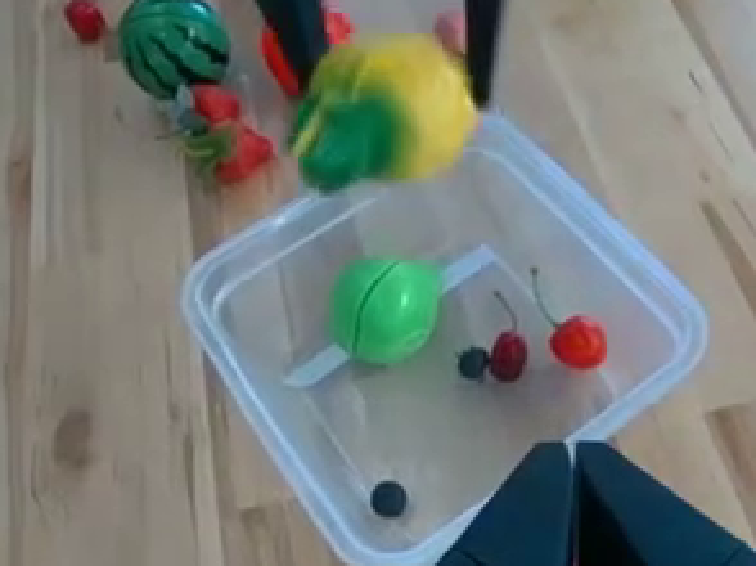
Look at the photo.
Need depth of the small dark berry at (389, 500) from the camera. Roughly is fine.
Roughly 36 centimetres.
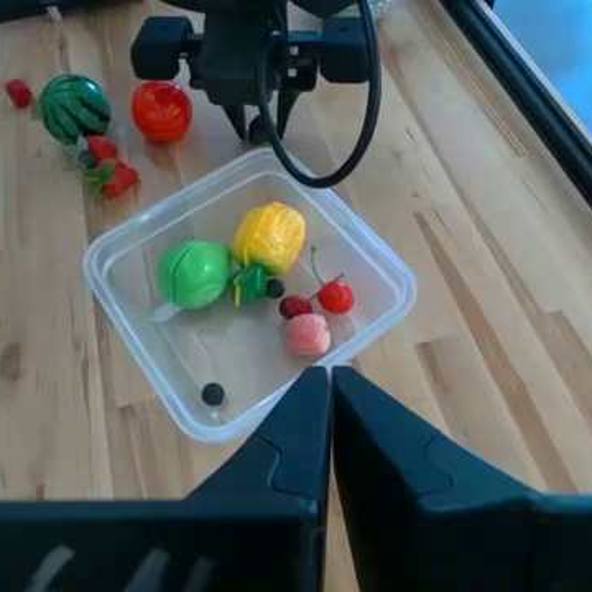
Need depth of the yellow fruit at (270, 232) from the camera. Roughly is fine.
Roughly 39 centimetres.
